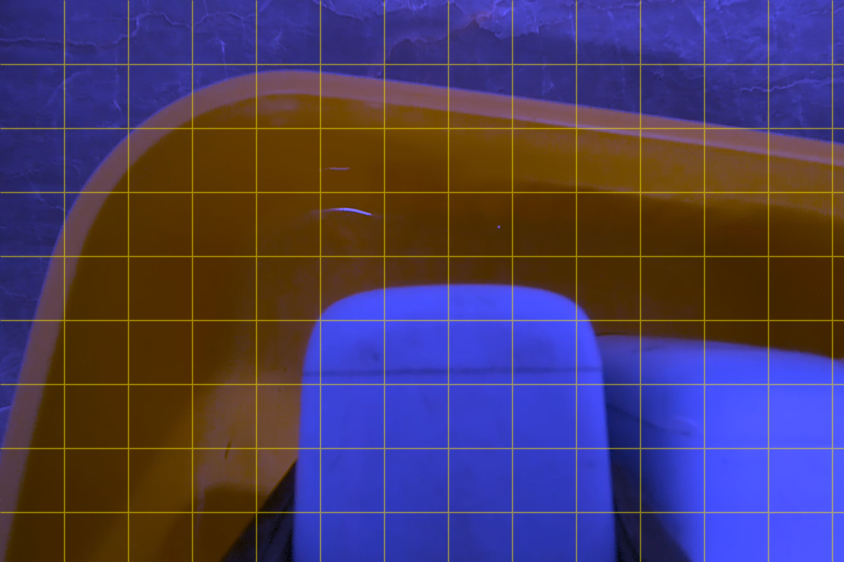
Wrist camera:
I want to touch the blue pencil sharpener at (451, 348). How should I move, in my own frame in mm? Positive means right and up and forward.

(0, 42, -7)

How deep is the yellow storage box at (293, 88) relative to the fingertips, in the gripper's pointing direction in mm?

47

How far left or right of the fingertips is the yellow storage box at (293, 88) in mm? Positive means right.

-38

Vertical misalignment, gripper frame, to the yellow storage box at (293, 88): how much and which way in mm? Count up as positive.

71

